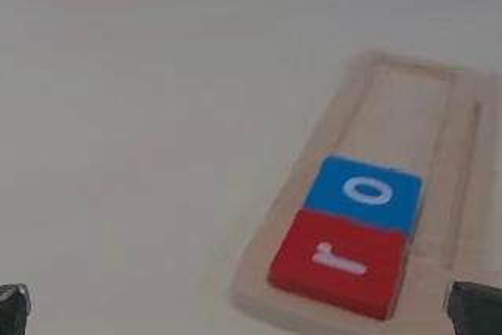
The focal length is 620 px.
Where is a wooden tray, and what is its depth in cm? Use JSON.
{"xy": [416, 116], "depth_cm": 25.3}
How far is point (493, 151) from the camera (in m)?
0.234
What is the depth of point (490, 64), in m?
0.297
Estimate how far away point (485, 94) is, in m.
0.271
